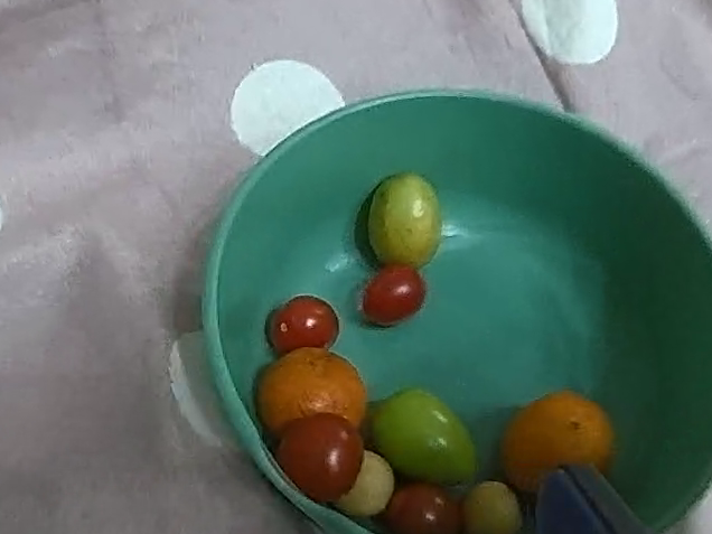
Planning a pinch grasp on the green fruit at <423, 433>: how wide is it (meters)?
The green fruit at <423, 433> has a width of 0.031 meters.

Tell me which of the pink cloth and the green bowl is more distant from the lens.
Out of the pink cloth and the green bowl, the one further from the camera is the pink cloth.

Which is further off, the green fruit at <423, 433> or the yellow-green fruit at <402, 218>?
Comparing the yellow-green fruit at <402, 218> and the green fruit at <423, 433>, the more distant object is the yellow-green fruit.

